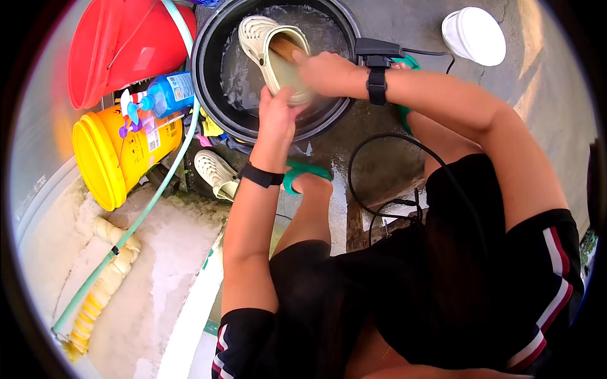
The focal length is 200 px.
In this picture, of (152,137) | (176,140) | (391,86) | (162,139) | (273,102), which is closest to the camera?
(391,86)

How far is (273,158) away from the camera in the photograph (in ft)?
1.05

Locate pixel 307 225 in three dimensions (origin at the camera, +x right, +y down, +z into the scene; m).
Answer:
(-0.001, 0.084, 0.427)

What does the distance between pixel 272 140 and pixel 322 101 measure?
0.732 ft

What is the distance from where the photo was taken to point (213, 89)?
412 millimetres

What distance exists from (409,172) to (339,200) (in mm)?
306

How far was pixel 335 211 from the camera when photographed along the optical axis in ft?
2.67

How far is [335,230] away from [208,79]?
0.76m

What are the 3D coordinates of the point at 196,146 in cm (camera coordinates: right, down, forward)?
(-45.6, -17.0, 68.7)

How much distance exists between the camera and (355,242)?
60.7cm

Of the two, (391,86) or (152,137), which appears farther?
(152,137)

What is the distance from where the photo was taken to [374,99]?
240 mm

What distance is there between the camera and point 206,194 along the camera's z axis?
2.618ft

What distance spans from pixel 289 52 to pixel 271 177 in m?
0.27

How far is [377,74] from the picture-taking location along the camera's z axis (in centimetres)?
21.8

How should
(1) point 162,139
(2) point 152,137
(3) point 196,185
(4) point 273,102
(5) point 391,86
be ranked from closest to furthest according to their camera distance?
(5) point 391,86 < (4) point 273,102 < (2) point 152,137 < (1) point 162,139 < (3) point 196,185

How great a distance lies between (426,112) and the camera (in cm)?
20.0

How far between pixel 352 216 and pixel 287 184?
26.1 cm

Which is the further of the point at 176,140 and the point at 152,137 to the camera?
the point at 176,140

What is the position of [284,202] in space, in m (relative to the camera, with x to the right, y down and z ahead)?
(-0.096, 0.060, 0.789)

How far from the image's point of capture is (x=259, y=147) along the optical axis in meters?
0.32

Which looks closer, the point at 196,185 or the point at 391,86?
the point at 391,86

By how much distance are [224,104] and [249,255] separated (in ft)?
1.25
